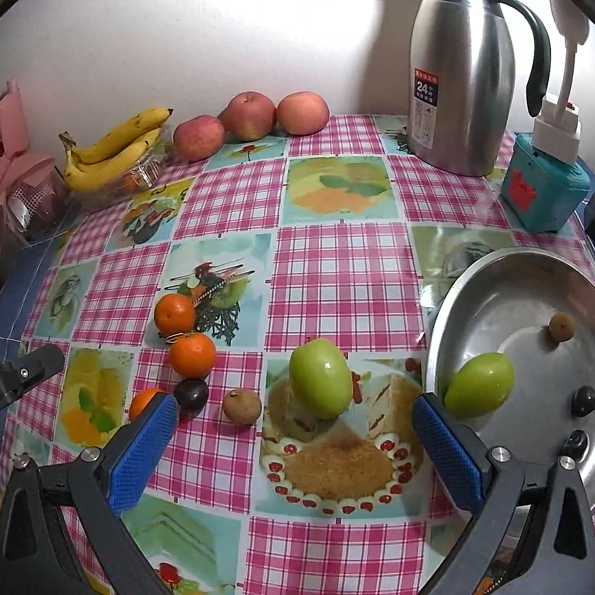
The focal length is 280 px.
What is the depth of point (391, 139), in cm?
30.6
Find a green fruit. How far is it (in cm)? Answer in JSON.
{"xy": [480, 384], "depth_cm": 13.9}
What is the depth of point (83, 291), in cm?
28.7
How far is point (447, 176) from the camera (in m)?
0.258
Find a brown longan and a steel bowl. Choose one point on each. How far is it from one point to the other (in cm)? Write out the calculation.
Brown longan: pixel (242, 405), depth ≈ 17.2 cm
Steel bowl: pixel (523, 284), depth ≈ 17.9 cm
Offset in the image plane ≈ 24.4 cm
Depth offset = 17.9 - 17.2 = 0.7 cm
Straight-line distance = sqrt(offset in the image plane^2 + depth offset^2) = sqrt(24.4^2 + 0.7^2) = 24.4 cm
